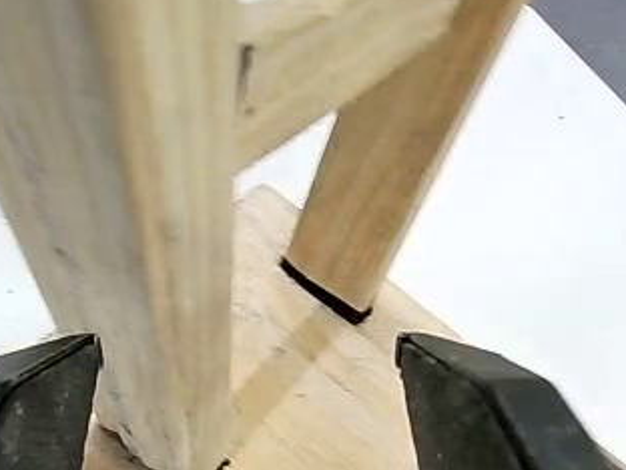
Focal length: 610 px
### How do the spot at [334, 412] and the spot at [584, 322] compare, which is closer to the camera?
the spot at [334, 412]

### In terms of distance to the camera, which is greater: the spot at [404, 185] or the spot at [195, 414]?
the spot at [404, 185]

### Say which is more distant from the camera: the spot at [398, 191] or the spot at [81, 111].
the spot at [398, 191]

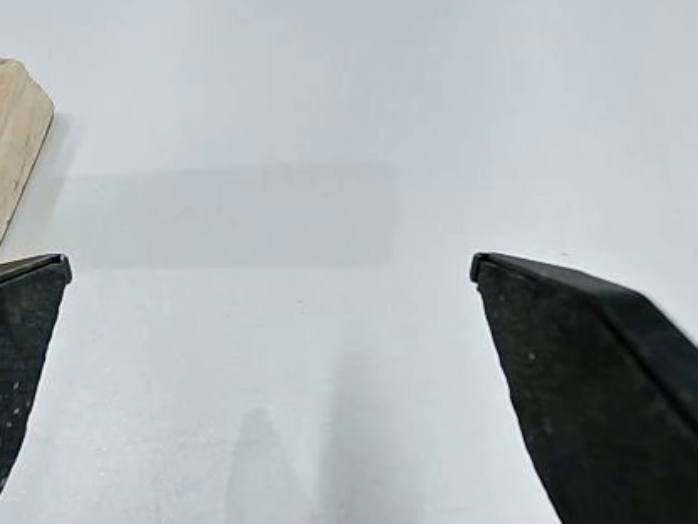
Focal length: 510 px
### How do the spot at [317, 356] and the spot at [328, 157] compare, which is closer to the camera?
the spot at [317, 356]

### In terms of distance to the camera, which is greater: the spot at [324, 455] or the spot at [468, 230]?
the spot at [468, 230]

### Say which is more distant from the camera: the spot at [440, 462] or the spot at [520, 111].
the spot at [520, 111]

